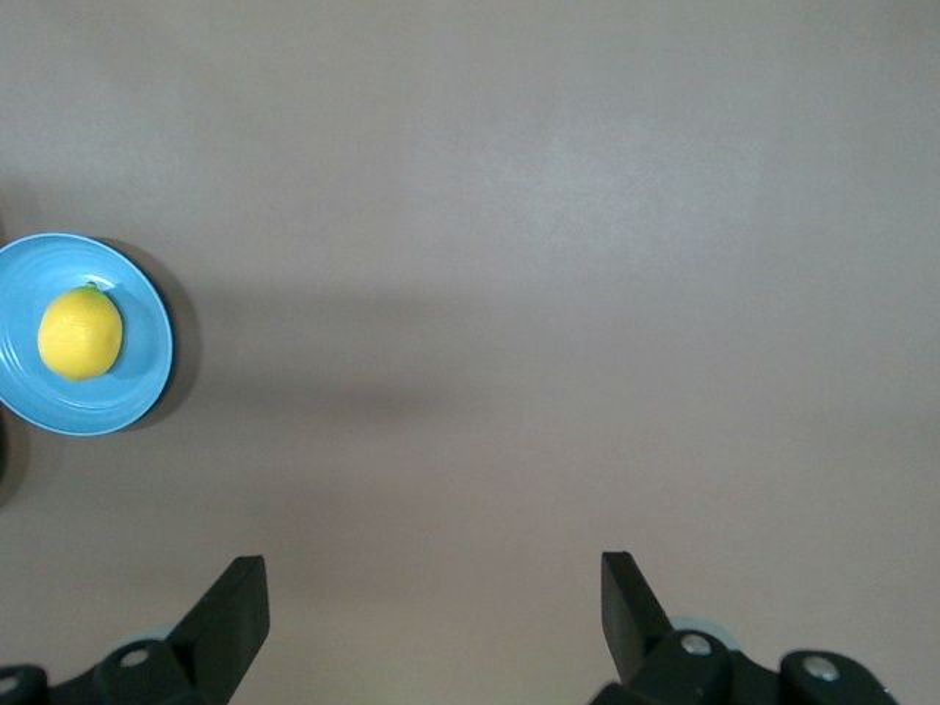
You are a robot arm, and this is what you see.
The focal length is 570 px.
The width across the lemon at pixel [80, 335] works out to 0.080 m.
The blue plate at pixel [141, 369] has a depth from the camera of 0.568 m.
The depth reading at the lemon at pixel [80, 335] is 0.515 m.
